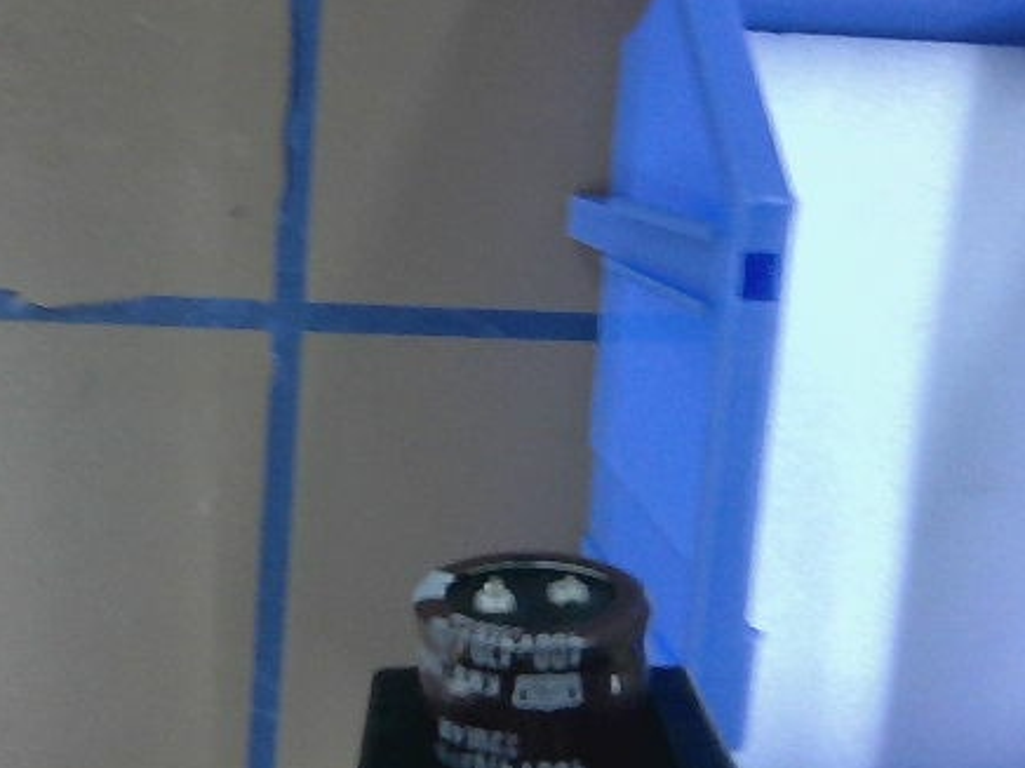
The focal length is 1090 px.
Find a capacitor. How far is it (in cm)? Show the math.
Position in the image: (532, 637)
Edge pixels: (431, 725), (642, 725)
Apparent size = 642 − 431 = 211 px
Actual size ≈ 2.7 cm
Depth = focal length × actual size / apparent size = 1090 × 2.7 / 211 = 13.9 cm
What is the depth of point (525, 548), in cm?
37.5
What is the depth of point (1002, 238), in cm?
36.8
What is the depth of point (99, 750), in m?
0.368
